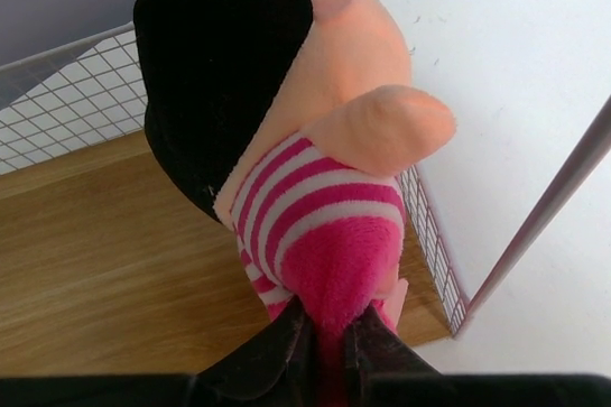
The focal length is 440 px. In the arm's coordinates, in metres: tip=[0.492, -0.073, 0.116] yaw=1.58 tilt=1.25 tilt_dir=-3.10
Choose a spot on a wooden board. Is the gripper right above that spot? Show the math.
Wooden board: pixel (116, 279)
Going straight down, the gripper lands at: (334, 289)
Gap right in the picture ≈ -0.142 m
Gap up in the picture ≈ 0.032 m
Picture right, in the arm's axes = (cos(yaw), sin(yaw)) = (cos(1.58), sin(1.58)) = (-0.009, 1.000)
Picture up, in the arm's axes = (-sin(yaw), cos(yaw)) = (-1.000, -0.009)
Move = gap right · picture right + gap up · picture up = -0.142 · (-0.009, 1.000) + 0.032 · (-1.000, -0.009) = (-0.031, -0.142) m
Target = tip + move = (0.492, -0.073) + (-0.031, -0.142) = (0.461, -0.215) m
Distance to move = √((-0.031)² + (-0.142)²) = 0.145 m
Lined up (within 0.02 m)? 0.145 ≥ 0.02, so no
